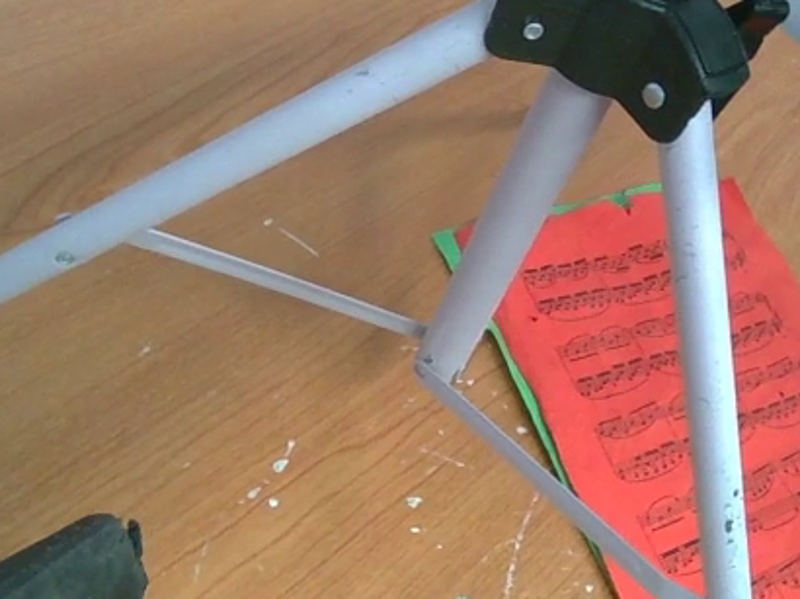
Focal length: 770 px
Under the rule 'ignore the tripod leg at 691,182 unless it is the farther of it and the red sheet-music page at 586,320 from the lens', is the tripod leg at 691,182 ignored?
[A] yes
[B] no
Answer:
[A]
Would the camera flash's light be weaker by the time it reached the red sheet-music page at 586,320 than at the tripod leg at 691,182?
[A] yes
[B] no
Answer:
[A]
